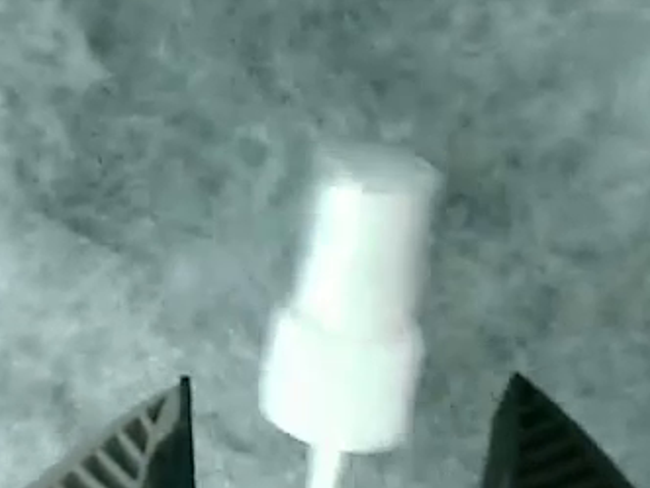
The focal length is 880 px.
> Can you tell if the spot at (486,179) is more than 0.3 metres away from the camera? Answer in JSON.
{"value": false}
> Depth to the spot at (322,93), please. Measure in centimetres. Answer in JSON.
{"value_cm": 14.8}
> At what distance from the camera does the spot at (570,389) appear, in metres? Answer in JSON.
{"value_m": 0.161}
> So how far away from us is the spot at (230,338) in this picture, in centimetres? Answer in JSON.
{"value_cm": 16.0}
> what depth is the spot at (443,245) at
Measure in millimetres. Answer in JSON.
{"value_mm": 155}
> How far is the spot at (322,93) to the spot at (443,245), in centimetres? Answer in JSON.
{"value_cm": 3.3}
